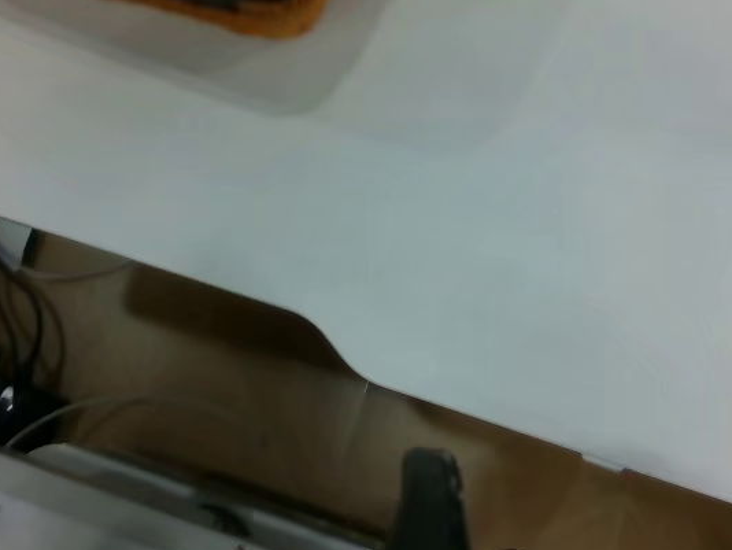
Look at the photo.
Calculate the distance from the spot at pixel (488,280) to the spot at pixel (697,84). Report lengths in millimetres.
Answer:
around 156 millimetres
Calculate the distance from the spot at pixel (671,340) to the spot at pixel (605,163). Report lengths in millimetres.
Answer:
around 102 millimetres
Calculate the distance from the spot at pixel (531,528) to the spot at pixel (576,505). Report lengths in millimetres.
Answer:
around 77 millimetres
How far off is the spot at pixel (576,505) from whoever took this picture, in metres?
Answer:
around 1.29 metres
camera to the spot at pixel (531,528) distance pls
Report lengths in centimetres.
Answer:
around 129 centimetres
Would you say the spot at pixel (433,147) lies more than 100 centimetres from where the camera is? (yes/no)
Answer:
no
